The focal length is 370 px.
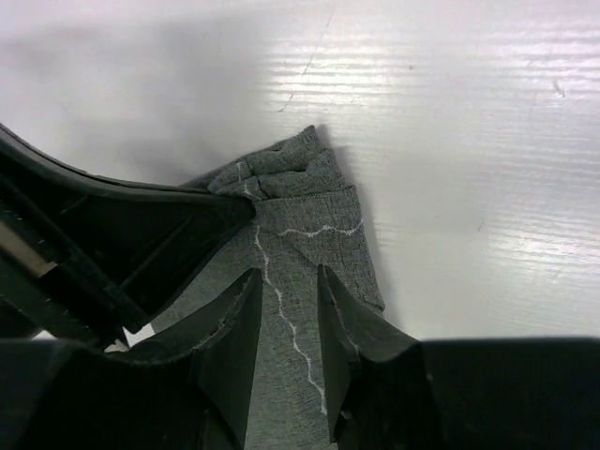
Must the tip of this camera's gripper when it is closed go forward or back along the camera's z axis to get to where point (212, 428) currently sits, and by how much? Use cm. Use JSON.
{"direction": "back", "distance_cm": 7.9}

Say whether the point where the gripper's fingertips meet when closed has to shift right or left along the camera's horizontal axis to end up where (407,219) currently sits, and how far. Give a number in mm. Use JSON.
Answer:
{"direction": "right", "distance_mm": 60}

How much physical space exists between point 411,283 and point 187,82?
0.549ft

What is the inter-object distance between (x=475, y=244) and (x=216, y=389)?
0.156 m

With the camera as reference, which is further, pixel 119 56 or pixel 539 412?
pixel 119 56

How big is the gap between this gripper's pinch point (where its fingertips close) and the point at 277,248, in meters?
0.069

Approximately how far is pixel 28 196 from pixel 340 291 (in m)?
0.115

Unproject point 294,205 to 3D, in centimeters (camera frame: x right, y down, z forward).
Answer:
(-0.4, -1.2, 19.8)

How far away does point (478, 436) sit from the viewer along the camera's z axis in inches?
1.14

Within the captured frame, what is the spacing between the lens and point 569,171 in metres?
0.161

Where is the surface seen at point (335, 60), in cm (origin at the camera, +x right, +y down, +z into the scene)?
(1.6, -8.1, 17.8)

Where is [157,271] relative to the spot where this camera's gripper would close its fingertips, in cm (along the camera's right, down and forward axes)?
(-6.2, 0.1, 2.3)

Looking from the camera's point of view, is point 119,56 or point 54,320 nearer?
point 54,320

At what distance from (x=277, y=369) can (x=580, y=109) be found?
21.4cm

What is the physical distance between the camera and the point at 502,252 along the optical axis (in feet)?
0.598

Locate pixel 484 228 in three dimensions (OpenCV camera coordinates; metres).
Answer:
(0.090, 0.000, 0.181)

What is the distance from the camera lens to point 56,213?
0.457 feet

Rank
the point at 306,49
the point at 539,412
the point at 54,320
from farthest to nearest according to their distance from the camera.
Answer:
1. the point at 306,49
2. the point at 54,320
3. the point at 539,412

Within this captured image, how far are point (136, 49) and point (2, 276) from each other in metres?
0.149

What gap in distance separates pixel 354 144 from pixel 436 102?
4.3 centimetres

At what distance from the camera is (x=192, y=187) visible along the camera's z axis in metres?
0.227

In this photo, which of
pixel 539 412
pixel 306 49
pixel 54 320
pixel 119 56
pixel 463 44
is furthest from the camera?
pixel 119 56

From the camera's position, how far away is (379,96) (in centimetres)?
17.7

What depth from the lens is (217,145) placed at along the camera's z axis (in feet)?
0.703

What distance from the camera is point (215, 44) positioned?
195mm

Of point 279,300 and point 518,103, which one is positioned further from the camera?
point 279,300

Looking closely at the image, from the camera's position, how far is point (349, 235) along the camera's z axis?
197 millimetres
